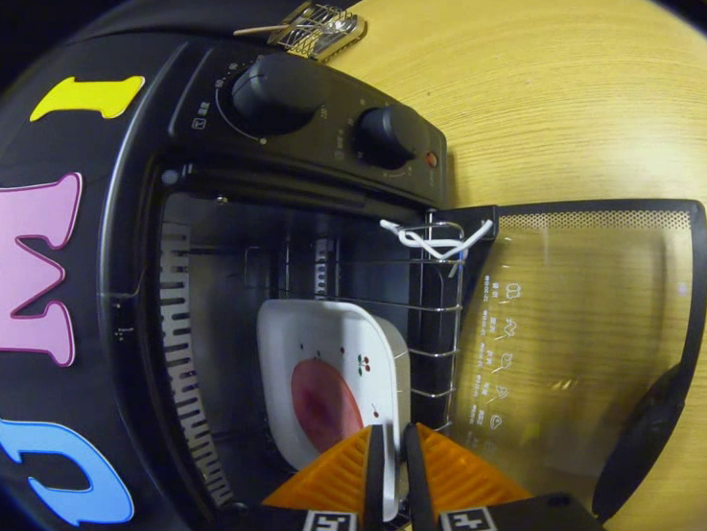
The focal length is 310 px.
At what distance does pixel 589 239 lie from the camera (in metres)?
0.127

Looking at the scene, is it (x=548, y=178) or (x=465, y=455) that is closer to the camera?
(x=465, y=455)

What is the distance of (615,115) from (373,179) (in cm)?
15.6

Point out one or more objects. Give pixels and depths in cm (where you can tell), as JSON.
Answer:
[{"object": "wooden table", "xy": [616, 88]}, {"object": "black toaster oven", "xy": [309, 127], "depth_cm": 11.4}, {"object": "white cord", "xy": [434, 247]}, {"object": "wire rack", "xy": [438, 348]}, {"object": "white square plate", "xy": [318, 338]}]

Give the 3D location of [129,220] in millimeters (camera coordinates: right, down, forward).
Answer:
(-67, -18, 76)

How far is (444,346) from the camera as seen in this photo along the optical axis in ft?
0.505

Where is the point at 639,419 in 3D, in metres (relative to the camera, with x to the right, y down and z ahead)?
(0.144, 0.085, 0.090)

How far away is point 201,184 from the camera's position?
96 millimetres

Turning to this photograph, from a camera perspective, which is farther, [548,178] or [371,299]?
[371,299]

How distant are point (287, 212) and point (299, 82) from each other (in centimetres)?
6.4

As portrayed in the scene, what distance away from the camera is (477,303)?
0.172 m

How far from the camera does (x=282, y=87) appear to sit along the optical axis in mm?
92

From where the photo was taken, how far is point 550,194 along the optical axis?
151 millimetres

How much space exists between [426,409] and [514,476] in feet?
0.292

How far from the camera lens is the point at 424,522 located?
5.3 cm

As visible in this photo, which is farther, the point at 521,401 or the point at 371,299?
the point at 371,299

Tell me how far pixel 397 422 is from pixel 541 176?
17.3 centimetres

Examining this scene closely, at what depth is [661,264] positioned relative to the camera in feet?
0.324
